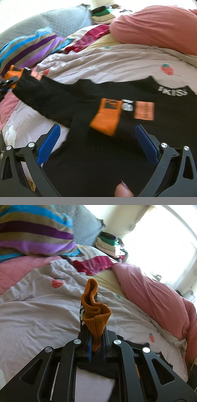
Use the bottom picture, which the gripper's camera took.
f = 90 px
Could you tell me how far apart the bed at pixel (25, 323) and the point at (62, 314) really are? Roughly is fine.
about 5 inches
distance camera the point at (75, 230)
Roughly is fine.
about 29 inches
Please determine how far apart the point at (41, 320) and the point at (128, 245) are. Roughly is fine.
about 108 inches
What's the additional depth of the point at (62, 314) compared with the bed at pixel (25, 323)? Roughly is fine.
about 3 inches
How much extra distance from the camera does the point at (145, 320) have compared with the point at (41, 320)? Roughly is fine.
about 12 inches
